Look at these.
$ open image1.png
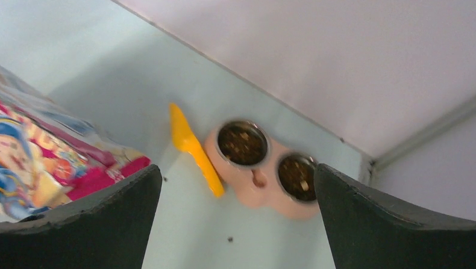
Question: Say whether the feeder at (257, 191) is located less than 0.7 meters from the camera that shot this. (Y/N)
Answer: Y

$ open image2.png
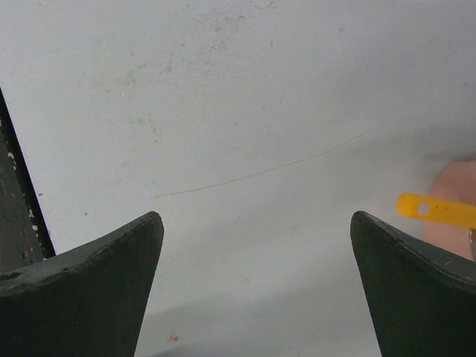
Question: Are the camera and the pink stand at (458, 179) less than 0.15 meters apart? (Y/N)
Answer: N

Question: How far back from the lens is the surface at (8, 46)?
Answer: 0.279 meters

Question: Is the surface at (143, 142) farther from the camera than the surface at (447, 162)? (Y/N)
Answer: N

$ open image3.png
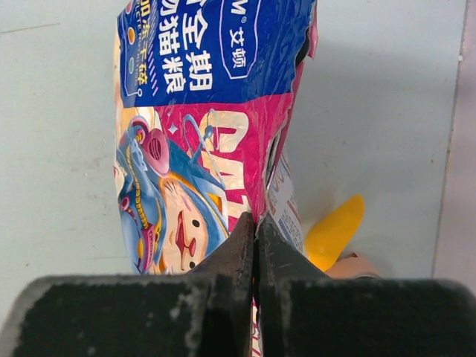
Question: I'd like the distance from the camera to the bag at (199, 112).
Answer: 0.164 meters

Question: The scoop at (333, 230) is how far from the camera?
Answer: 0.452 meters

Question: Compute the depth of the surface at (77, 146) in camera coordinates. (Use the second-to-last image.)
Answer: 0.298 meters

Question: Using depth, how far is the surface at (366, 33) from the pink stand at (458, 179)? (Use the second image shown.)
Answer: 0.191 meters

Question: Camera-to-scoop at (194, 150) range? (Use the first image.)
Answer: 0.543 meters

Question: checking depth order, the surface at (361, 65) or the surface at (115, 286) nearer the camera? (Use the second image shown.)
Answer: The surface at (115, 286)

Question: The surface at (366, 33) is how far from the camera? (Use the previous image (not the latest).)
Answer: 0.327 meters

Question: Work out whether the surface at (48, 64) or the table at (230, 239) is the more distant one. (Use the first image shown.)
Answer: The surface at (48, 64)

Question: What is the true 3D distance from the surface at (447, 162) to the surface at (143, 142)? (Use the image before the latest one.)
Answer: 0.343 meters

